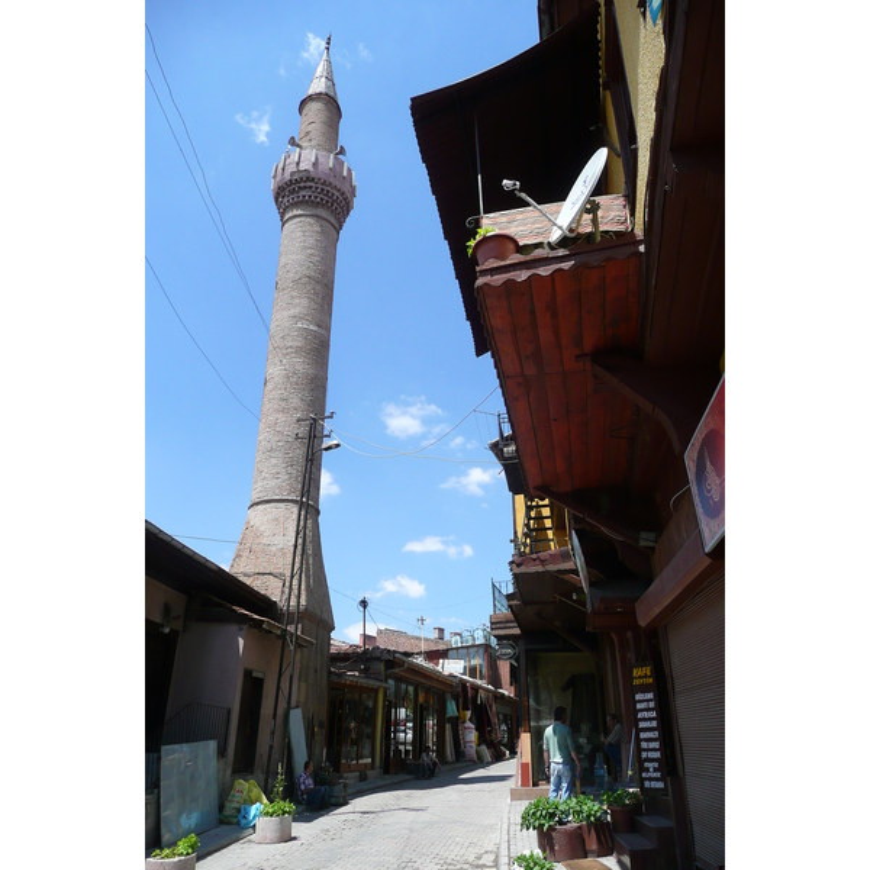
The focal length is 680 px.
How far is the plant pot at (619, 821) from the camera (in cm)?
773.0
